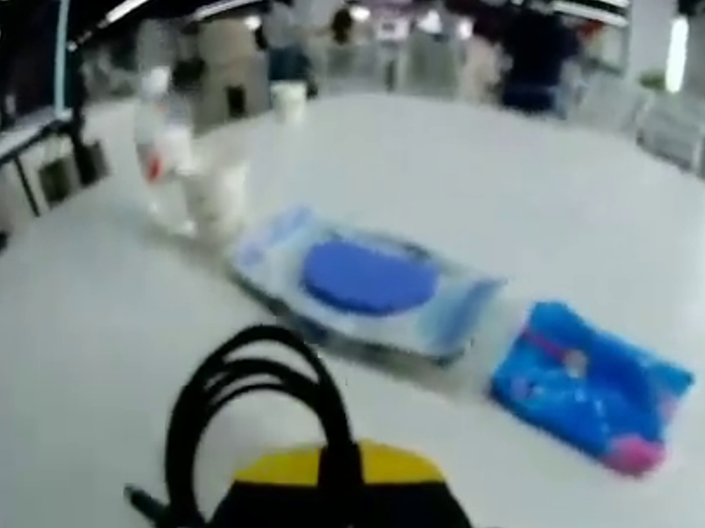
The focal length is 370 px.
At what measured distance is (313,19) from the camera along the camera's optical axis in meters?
3.784

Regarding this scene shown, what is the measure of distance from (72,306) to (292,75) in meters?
3.594

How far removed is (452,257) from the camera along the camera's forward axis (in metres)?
0.324

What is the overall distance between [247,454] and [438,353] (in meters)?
0.122

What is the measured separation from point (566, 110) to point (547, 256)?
2674 millimetres

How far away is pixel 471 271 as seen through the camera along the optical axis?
29.0 cm

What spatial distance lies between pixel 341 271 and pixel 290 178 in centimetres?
24.6

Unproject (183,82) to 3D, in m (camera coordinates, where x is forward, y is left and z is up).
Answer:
(4.097, 2.203, 2.448)

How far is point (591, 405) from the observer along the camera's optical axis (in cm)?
17.7

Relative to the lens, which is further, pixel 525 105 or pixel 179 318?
pixel 525 105

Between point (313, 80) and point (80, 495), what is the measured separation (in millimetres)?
3667

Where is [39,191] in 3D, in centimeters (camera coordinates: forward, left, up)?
(131.3, 154.4, 38.6)

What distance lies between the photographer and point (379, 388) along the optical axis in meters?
0.213

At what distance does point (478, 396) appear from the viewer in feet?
0.669

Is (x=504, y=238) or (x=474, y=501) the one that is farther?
(x=504, y=238)

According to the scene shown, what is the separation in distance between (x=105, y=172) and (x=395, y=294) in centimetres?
197.2

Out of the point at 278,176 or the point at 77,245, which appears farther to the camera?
the point at 278,176

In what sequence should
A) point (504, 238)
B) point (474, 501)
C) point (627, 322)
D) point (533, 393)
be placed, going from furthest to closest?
point (504, 238) → point (627, 322) → point (533, 393) → point (474, 501)

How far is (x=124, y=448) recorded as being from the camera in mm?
169

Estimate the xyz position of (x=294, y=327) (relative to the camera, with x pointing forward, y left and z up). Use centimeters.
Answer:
(25.6, 4.1, -4.5)

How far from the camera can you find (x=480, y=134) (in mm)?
662

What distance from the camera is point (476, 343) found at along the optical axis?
240 mm

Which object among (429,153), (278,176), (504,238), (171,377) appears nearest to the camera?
(171,377)
